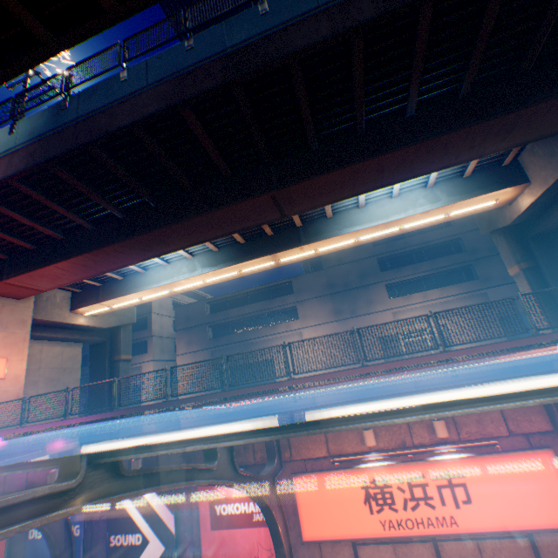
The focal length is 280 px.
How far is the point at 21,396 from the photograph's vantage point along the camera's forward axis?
1488 centimetres

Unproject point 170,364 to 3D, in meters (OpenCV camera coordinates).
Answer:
(-14.38, 11.26, 36.97)

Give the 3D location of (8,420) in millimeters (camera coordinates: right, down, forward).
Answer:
(-13683, 7161, 14102)

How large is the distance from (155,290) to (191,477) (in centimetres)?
1559

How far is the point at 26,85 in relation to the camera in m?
12.4

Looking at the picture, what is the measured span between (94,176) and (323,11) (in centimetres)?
950

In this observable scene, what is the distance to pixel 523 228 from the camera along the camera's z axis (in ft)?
54.7

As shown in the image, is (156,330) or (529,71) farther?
(156,330)

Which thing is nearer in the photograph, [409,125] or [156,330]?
[409,125]

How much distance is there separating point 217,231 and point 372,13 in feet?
29.1

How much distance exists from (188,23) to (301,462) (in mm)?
14356

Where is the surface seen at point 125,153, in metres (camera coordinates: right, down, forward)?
(-5.44, -4.46, 9.87)

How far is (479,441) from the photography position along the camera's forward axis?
746cm

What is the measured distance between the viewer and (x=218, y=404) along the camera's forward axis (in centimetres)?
978

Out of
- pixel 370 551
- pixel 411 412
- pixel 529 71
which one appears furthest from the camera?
pixel 529 71

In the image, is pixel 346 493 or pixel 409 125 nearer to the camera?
pixel 346 493

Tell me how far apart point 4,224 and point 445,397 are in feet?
56.4

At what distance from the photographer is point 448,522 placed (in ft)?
23.1

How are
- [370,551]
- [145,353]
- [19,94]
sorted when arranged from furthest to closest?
1. [145,353]
2. [19,94]
3. [370,551]

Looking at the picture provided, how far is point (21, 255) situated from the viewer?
1377 cm

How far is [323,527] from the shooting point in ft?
25.4

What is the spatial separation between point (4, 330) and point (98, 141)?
1280 centimetres

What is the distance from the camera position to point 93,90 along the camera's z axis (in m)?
9.70
